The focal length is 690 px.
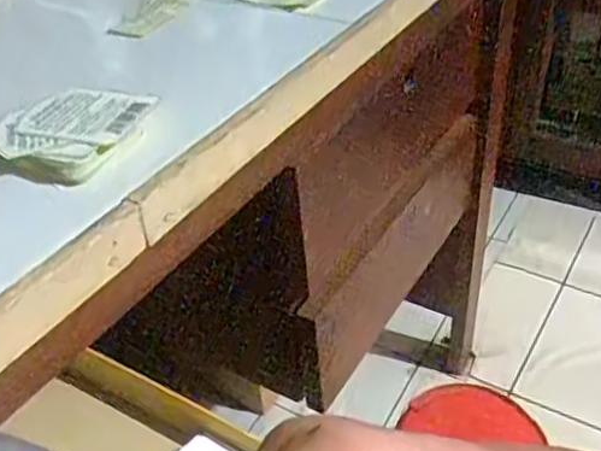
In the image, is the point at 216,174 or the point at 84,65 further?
the point at 84,65

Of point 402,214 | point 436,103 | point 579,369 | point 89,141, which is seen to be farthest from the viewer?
point 579,369

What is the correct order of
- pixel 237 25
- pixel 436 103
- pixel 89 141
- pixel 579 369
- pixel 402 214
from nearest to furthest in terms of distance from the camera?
pixel 89 141 → pixel 237 25 → pixel 436 103 → pixel 402 214 → pixel 579 369

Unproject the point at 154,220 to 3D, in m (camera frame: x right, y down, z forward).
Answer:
(-0.074, -0.003, 0.355)

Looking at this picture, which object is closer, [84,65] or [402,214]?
[84,65]

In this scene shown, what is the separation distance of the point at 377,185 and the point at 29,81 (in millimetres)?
478

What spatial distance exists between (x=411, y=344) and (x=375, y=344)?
64mm

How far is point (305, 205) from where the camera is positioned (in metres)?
1.048

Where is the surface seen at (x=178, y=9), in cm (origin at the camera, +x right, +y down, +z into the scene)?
(-9.4, -16.7, 53.3)

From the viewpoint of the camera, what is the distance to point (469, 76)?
810 mm

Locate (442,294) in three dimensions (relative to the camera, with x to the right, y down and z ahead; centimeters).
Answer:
(23.6, 11.5, 113.4)

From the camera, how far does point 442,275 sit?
111.1cm

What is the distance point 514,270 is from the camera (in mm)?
1377

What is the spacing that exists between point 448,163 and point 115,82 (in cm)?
48.2

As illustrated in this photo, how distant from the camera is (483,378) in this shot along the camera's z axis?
4.029 feet

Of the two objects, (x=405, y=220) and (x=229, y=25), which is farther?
(x=405, y=220)

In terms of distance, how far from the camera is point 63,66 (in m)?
0.641

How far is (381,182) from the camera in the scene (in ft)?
3.101

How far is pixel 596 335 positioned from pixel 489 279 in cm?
22.0

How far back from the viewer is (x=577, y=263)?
137.7cm

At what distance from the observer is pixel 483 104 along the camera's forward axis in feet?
2.854

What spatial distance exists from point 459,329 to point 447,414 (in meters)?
0.491

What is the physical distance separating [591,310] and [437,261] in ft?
1.340
